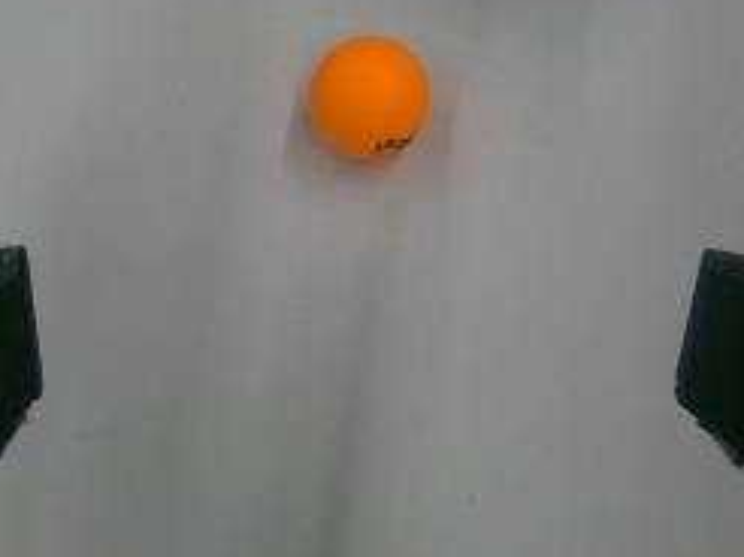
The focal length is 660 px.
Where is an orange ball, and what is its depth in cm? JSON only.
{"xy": [367, 92], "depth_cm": 20.3}
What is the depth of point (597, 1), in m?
0.244
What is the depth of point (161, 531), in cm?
21.1
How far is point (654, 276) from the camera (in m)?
0.213
